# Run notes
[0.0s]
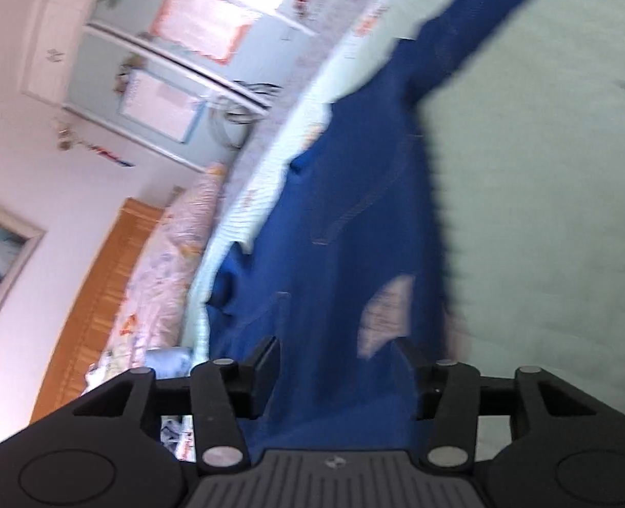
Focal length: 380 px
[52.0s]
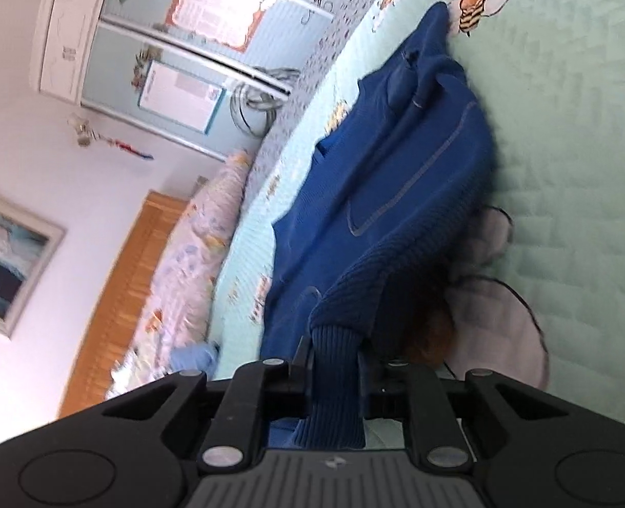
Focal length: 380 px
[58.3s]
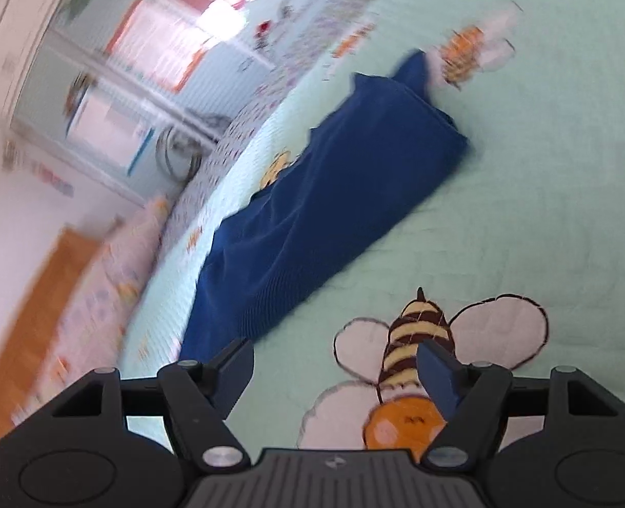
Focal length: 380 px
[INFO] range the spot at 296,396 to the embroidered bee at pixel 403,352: 0.11 m
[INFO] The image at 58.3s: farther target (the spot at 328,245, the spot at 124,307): the spot at 124,307
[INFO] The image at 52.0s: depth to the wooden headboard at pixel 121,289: 1.74 m
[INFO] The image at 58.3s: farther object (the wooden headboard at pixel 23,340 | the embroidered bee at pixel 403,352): the wooden headboard
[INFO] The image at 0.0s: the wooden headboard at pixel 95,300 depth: 1.65 m
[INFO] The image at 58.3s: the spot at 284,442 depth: 0.26 m
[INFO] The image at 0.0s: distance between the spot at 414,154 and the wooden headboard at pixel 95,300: 1.81 m
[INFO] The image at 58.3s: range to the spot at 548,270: 0.16 m
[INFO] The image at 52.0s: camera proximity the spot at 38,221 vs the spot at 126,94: the spot at 38,221
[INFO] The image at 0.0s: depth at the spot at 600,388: 0.10 m
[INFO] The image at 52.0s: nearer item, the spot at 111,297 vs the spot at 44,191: the spot at 111,297
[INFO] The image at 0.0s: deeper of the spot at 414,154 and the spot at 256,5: the spot at 256,5
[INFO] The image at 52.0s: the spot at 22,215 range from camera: 1.77 m
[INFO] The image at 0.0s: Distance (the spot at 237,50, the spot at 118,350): 2.03 m
